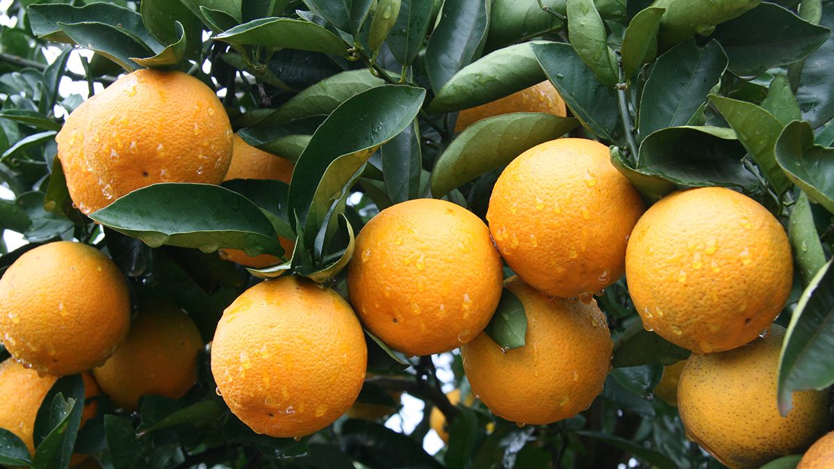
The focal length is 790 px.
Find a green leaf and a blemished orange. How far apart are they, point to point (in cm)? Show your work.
Green leaf: at (192, 218), depth ≈ 34.4 cm
Blemished orange: at (143, 137), depth ≈ 36.1 cm
Difference across the image ≈ 4.6 cm
Depth difference = 36.1 − 34.4 = 1.7 cm
Distance = √(difference across the image² + depth difference²) = √(4.6² + 1.7²) = 4.9 cm
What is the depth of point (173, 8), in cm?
39.8
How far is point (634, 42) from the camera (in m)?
0.346
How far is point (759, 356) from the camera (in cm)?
33.4
